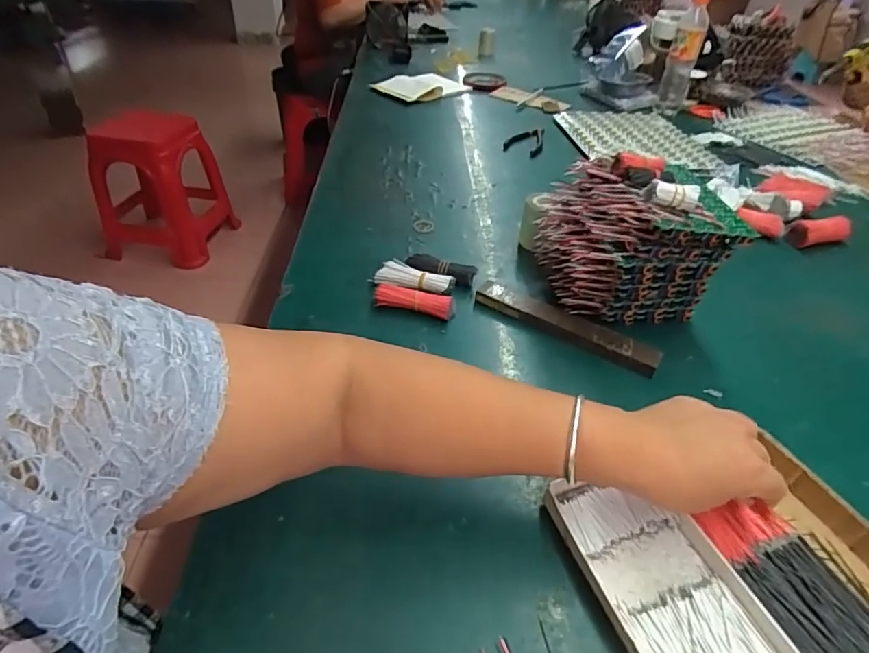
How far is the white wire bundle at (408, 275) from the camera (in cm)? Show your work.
Endpoints: (377, 271), (454, 283)
Physical span ≈ 9.5 cm
Span in pixels = √((454 − 377)² + (283 − 271)²) = 78 px
Focal length ≈ 510 px
Depth = focal length × physical span ÷ span in pixels = 510 × 9.5 ÷ 78 = 62.1 cm
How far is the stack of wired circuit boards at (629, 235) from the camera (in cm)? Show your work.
Endpoints: (534, 236), (757, 236)
Physical span ≈ 24.7 cm
Span in pixels = 757 − 534 = 223 px
Depth = focal length × physical span ÷ span in pixels = 510 × 24.7 ÷ 223 = 56.5 cm
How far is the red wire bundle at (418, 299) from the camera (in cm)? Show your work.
Endpoints: (373, 294), (453, 309)
Physical span ≈ 9.2 cm
Span in pixels = √((453 − 373)² + (309 − 294)²) = 81 px
Depth = focal length × physical span ÷ span in pixels = 510 × 9.2 ÷ 81 = 57.9 cm
